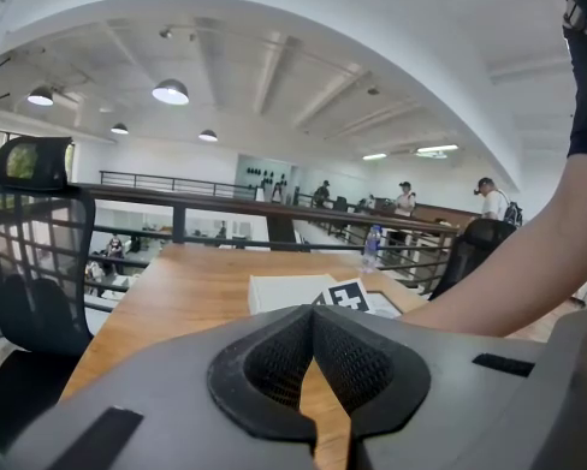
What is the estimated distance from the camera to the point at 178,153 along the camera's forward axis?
16.849 feet

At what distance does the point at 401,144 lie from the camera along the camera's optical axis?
443.8 cm

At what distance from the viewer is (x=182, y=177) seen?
5.431 metres

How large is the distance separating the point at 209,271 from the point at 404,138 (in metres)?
5.814

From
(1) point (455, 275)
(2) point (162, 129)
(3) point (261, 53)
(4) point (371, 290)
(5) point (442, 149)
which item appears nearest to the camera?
(4) point (371, 290)

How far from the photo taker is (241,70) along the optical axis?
324.2 cm

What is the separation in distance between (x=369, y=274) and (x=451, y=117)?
1.928m

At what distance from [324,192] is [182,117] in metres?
5.128

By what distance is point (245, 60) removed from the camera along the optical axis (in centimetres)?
290.0

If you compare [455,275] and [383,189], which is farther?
[383,189]

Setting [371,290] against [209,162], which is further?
[209,162]

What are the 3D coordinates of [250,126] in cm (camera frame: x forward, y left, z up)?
(536.0, 147.0, 355.3)

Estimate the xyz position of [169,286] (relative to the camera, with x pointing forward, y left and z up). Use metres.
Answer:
(0.485, 0.368, -0.158)

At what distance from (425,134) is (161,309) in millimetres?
5730

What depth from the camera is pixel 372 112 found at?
3.879 m

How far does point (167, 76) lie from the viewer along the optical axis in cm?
311.9

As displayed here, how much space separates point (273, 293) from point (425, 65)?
2.082 meters

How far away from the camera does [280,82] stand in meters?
3.600

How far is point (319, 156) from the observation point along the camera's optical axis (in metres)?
6.111

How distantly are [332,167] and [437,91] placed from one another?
16.324 ft

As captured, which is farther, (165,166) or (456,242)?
(165,166)

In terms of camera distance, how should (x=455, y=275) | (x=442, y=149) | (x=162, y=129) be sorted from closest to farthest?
(x=455, y=275) < (x=442, y=149) < (x=162, y=129)

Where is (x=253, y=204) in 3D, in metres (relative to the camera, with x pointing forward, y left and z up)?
(0.962, 0.218, 0.160)
